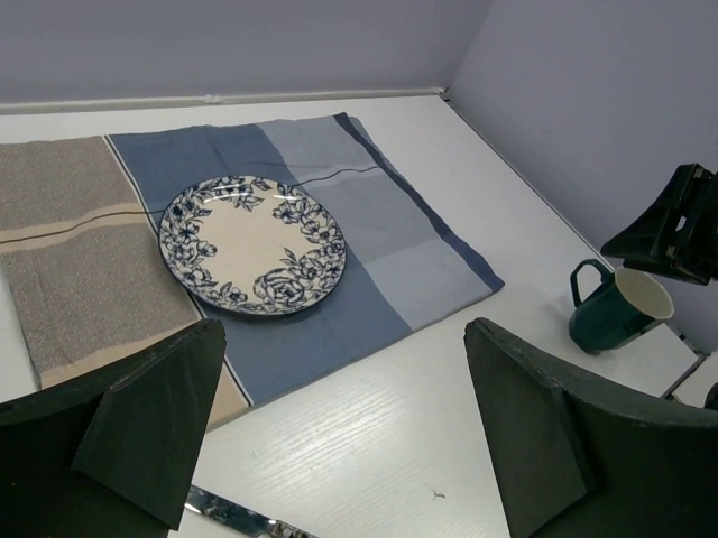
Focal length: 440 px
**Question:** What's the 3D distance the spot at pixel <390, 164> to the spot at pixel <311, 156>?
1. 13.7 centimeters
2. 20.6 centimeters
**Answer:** 1

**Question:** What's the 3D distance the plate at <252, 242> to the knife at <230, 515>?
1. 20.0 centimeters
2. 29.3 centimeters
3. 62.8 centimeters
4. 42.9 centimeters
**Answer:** 2

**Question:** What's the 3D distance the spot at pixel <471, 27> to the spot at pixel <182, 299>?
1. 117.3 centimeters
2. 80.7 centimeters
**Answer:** 2

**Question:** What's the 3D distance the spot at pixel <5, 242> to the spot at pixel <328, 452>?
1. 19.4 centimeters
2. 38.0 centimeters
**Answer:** 2

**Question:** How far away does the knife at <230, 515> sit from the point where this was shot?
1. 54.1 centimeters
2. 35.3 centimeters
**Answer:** 2

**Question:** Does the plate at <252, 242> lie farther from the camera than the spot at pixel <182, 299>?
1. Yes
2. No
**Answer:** 1

